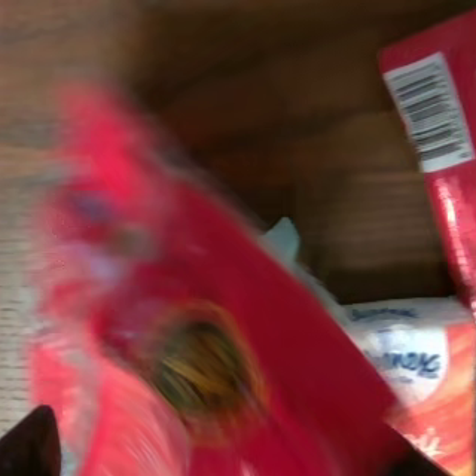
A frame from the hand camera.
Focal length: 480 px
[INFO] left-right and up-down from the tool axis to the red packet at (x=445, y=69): right: 3.1 inches, up: 2.6 inches
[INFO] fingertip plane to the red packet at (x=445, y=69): 3.3 inches
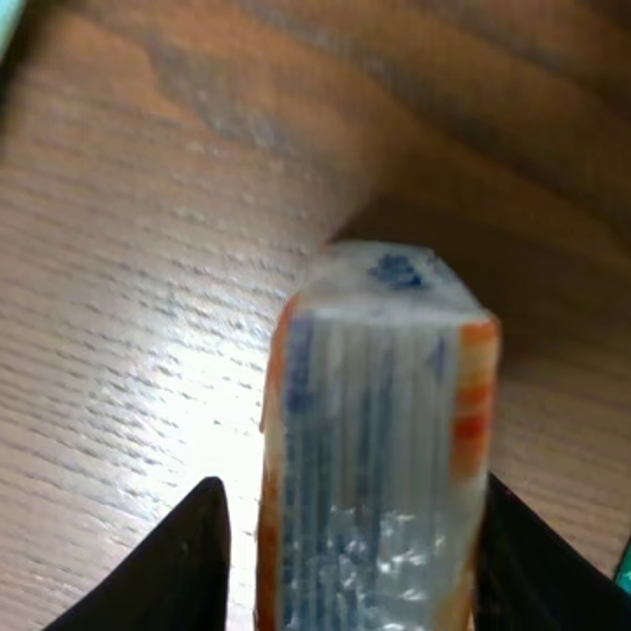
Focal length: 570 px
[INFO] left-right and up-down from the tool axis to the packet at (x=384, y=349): right: 0.3 inches, up: 1.6 inches
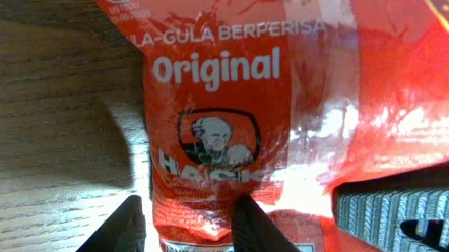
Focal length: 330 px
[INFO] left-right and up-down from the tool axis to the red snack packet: right: 1.1 inches, up: 2.2 inches
